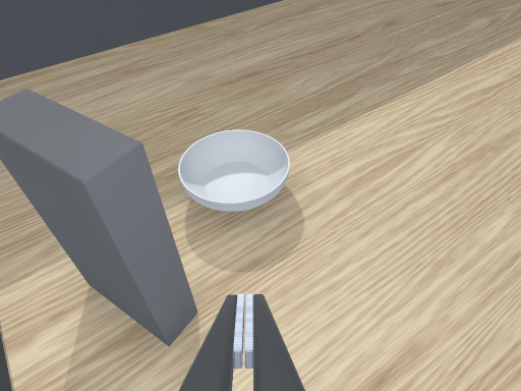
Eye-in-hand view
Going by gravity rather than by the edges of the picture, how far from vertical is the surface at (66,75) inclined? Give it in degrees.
90

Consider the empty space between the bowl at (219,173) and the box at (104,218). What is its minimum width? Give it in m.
0.07

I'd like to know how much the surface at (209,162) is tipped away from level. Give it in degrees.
35

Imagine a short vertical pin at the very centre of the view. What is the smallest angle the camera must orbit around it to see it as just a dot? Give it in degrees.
44

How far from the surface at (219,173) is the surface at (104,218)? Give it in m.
0.22

